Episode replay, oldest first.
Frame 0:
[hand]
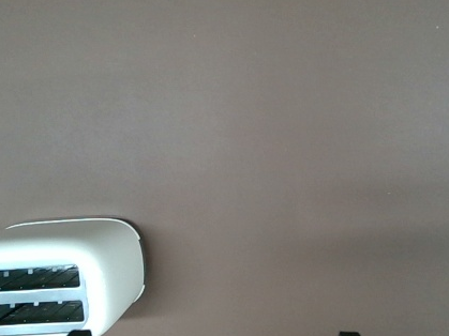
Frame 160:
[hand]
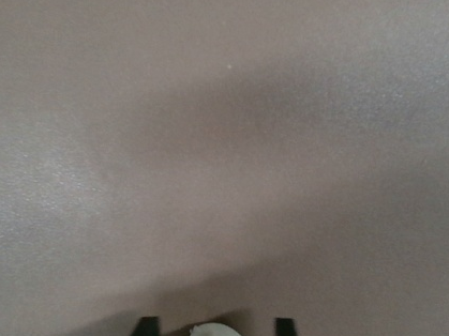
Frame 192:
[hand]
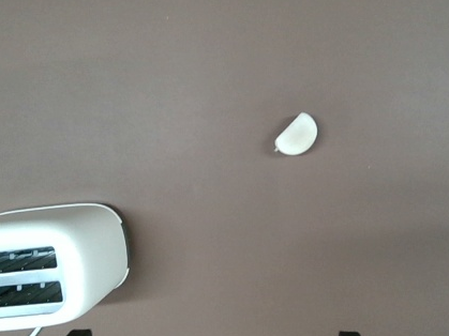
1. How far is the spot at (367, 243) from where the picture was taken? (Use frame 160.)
Approx. 0.178 m.
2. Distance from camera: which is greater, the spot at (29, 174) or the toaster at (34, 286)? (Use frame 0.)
The spot at (29, 174).
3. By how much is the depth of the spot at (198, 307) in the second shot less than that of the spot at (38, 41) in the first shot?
0.461 m.
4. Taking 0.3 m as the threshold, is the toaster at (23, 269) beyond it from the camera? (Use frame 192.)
Yes.
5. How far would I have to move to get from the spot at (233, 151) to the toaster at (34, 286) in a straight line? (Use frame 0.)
Approx. 0.320 m.
